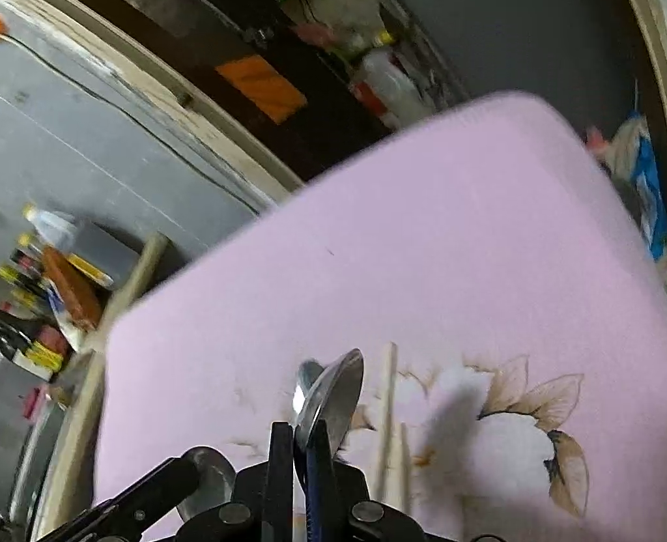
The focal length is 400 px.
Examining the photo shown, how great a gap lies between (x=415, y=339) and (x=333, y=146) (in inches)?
51.49

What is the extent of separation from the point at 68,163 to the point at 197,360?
0.54 meters

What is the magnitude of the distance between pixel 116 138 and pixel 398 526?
681 mm

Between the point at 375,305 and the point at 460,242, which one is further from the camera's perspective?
the point at 375,305

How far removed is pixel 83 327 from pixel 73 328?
0.182 feet

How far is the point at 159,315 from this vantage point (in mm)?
370

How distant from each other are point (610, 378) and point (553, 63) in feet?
3.08

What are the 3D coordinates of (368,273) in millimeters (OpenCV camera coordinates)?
(21, 2, 243)

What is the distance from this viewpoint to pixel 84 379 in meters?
0.56

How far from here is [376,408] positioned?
18.8 centimetres

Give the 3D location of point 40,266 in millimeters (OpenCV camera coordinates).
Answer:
(-665, -35, 743)

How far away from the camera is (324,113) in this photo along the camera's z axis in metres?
1.33

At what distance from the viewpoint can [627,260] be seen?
0.13m

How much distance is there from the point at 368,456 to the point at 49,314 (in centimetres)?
88.2

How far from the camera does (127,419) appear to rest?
0.34 metres

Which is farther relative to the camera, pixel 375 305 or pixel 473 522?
pixel 375 305

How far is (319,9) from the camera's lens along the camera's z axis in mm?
1504

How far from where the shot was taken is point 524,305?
0.16 metres

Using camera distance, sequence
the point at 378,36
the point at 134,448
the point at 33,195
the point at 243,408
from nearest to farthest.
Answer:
the point at 243,408 → the point at 134,448 → the point at 33,195 → the point at 378,36

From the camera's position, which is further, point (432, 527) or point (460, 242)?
point (460, 242)

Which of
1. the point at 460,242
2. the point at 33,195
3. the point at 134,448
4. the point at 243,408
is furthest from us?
the point at 33,195

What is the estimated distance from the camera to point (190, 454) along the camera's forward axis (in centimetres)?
15.8

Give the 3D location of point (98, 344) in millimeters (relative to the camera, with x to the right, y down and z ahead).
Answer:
(-409, 119, 605)
